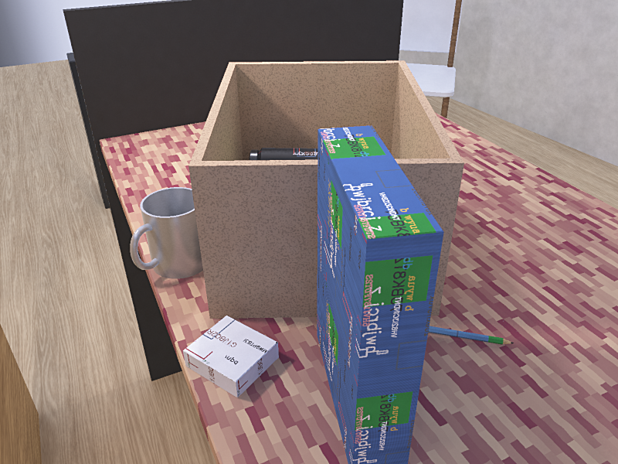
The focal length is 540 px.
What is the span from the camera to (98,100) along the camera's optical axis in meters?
1.16

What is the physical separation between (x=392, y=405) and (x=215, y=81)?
97.0cm

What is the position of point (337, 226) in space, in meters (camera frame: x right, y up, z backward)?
(0.025, 0.005, -0.471)

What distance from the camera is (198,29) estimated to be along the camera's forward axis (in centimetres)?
117.4

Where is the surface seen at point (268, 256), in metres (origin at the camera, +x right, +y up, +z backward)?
(-0.049, -0.029, -0.652)

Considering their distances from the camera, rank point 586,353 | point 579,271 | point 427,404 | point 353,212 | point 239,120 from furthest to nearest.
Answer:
point 239,120
point 579,271
point 586,353
point 427,404
point 353,212

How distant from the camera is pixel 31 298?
1.94 meters

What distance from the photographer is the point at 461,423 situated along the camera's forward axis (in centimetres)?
56.7

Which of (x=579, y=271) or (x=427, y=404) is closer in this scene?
(x=427, y=404)

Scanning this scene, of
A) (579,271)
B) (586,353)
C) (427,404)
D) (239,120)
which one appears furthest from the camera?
(239,120)

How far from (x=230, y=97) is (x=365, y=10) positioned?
639 mm

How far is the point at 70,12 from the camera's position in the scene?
1.05 meters

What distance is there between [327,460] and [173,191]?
1.453ft

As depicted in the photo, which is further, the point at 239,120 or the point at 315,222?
the point at 239,120

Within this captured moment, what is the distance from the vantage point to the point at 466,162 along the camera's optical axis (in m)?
1.09

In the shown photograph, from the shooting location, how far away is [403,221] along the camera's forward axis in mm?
382

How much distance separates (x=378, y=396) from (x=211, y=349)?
23.8cm

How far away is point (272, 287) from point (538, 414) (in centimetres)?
33.2

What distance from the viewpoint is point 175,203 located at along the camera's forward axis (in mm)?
802

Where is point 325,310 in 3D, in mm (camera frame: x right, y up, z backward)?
(18, -85, -585)

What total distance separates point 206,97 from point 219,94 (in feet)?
1.65

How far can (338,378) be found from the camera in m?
0.54
